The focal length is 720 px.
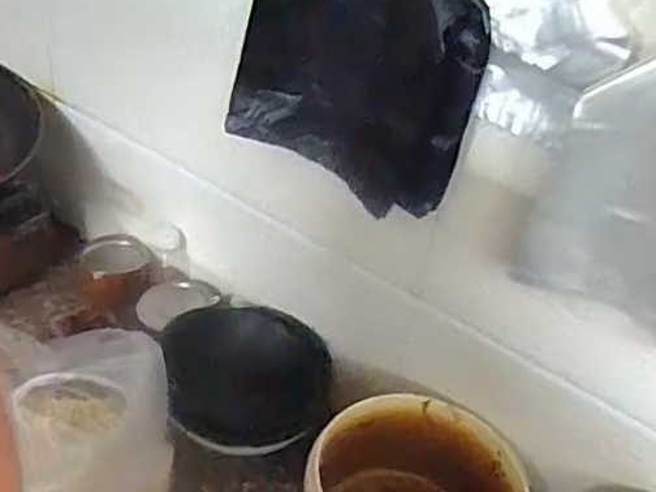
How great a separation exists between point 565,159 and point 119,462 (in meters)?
0.46

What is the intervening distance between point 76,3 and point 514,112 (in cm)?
86.6

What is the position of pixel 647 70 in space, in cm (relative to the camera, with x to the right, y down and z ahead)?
(21.4, -11.8, 50.1)

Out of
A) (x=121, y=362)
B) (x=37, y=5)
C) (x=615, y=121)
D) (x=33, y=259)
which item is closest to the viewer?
(x=615, y=121)

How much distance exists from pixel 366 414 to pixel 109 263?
18.59 inches

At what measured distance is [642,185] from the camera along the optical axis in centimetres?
54.3

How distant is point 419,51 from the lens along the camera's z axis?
2.045 ft

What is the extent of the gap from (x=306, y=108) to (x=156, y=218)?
41.1 cm

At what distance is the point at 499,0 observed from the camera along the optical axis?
549 mm

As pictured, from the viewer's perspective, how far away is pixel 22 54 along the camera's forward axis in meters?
1.36

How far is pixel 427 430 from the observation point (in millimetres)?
783

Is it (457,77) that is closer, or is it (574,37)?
(574,37)

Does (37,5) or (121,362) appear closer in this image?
(121,362)

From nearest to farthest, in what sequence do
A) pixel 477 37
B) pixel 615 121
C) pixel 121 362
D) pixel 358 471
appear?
pixel 615 121, pixel 477 37, pixel 121 362, pixel 358 471

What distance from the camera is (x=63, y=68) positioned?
135.2 centimetres

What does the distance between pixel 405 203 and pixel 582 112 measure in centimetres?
17.9

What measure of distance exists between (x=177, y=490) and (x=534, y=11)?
23.41 inches

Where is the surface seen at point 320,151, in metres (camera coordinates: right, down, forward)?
(-0.008, -0.089, 0.685)

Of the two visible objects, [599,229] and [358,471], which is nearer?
[599,229]

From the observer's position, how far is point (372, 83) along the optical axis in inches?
25.89

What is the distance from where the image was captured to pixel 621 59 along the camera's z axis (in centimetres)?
51.8

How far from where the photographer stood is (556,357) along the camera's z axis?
2.341 feet

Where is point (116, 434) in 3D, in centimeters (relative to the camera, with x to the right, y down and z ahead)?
(-19.1, 16.9, 64.2)
